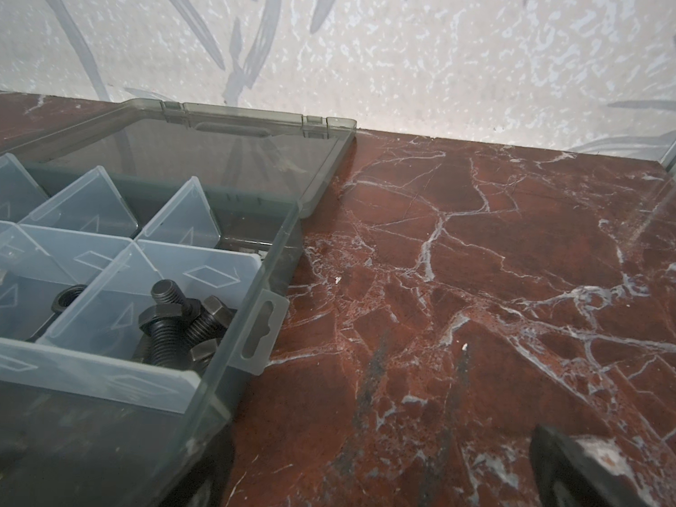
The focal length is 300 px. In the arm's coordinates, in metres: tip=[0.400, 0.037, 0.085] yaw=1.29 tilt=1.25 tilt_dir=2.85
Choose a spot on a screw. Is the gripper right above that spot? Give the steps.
Screw: at (160, 321)
Spot straight below the gripper: (370, 492)
Gap right in the image ≈ -0.118 m
Gap up in the image ≈ 0.068 m
Image right, in the arm's axes = (cos(yaw), sin(yaw)) = (cos(1.29), sin(1.29)) = (0.277, 0.961)
Image up, in the arm's axes = (-sin(yaw), cos(yaw)) = (-0.961, 0.277)
Move = gap right * image right + gap up * image up = -0.118 * (0.277, 0.961) + 0.068 * (-0.961, 0.277) = (-0.098, -0.095) m
Target = tip + move = (0.400, 0.037) + (-0.098, -0.095) = (0.302, -0.058) m
Distance to move = sqrt((-0.098)^2 + (-0.095)^2) = 0.136 m
Lined up (within 0.02 m)? 0.136 >= 0.02, so no
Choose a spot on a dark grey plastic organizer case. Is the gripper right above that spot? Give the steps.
Dark grey plastic organizer case: at (162, 190)
Spot straight below the gripper: (370, 492)
Gap right in the image ≈ -0.157 m
Gap up in the image ≈ 0.165 m
Image right, in the arm's axes = (cos(yaw), sin(yaw)) = (cos(1.29), sin(1.29)) = (0.277, 0.961)
Image up, in the arm's axes = (-sin(yaw), cos(yaw)) = (-0.961, 0.277)
Move = gap right * image right + gap up * image up = -0.157 * (0.277, 0.961) + 0.165 * (-0.961, 0.277) = (-0.202, -0.105) m
Target = tip + move = (0.400, 0.037) + (-0.202, -0.105) = (0.198, -0.068) m
Distance to move = sqrt((-0.202)^2 + (-0.105)^2) = 0.228 m
Lined up (within 0.02 m)? 0.228 >= 0.02, so no
